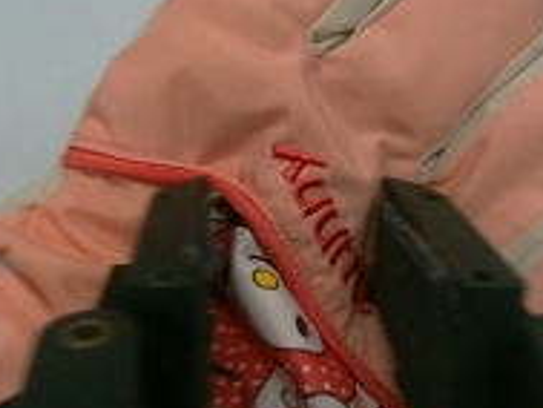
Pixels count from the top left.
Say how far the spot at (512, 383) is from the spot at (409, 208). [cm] 2.8 centimeters.
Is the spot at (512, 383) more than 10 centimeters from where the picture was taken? Nope.
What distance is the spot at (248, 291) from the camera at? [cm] 9.1 centimeters.
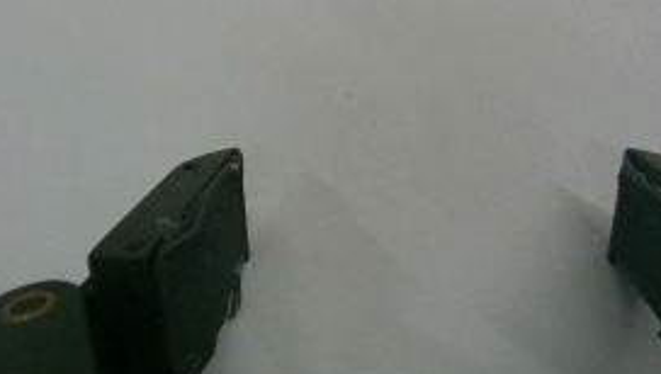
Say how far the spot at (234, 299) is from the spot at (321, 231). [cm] 2.2 centimeters.
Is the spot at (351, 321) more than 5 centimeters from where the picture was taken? Yep.
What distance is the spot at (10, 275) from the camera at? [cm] 11.5 centimeters.
